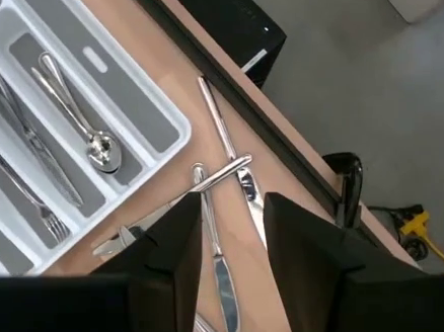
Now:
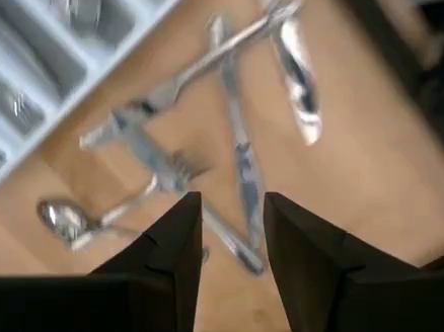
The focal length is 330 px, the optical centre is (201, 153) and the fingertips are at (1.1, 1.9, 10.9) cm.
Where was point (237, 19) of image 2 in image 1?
[211, 167]
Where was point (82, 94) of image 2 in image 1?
[100, 217]
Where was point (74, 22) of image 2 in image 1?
[104, 168]
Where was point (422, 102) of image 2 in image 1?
[338, 220]
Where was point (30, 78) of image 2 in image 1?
[65, 205]
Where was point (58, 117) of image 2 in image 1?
[81, 235]
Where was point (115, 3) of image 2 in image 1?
[130, 157]
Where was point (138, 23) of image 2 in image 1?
[145, 169]
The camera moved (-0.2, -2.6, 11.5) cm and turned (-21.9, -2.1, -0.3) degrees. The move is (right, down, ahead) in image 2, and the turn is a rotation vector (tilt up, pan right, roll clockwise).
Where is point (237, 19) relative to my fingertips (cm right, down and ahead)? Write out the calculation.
Same point in image 1: (211, 167)
Lens distortion: small, but the shift is too small to rely on once the turn is undone
Depth ≈ 26.2 cm
Right of the camera = (x − centre x) × depth ÷ focal length = (237 − 201) × 26.2 ÷ 330 = 2.9 cm
Down from the camera = (y − centre y) × depth ÷ focal length = (19 − 153) × 26.2 ÷ 330 = -10.6 cm
From the fingertips = (right, down, depth) − fingertips = (2.9, -10.6, 26.2) − (1.1, 1.9, 10.9) = (1.8, -12.5, 15.3) cm
Would closing now pinch that exact spot? no
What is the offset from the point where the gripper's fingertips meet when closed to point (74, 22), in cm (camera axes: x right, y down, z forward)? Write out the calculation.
Same point in image 1: (104, 168)
Lens distortion: small
Without the rotation = (104, 168) rotated by (21.9, 2.1, 0.3) degrees = (112, 37)
Parallax in x = 112 − 74 = 38 px
Pixels from centre = 112 − 201 = -89 px
Depth = (focal length × move right − pixels from centre × move ahead) ÷ parallax = (330 × (-0.2) − (-89) × 11.5) ÷ 38 = (-66 − (-1023.5)) ÷ 38 = 957.5 ÷ 38 = 25.2 cm
Right of the camera = (x − centre x) × depth ÷ focal length = (74 − 201) × 25.2 ÷ 330 = -9.7 cm
Down from the camera = (y − centre y) × depth ÷ focal length = (22 − 153) × 25.2 ÷ 330 = -10.0 cm
From the fingertips = (right, down, depth) − fingertips = (-9.7, -10.0, 25.2) − (1.1, 1.9, 10.9) = (-10.8, -11.9, 14.3) cm
Would closing now pinch that exact spot? no
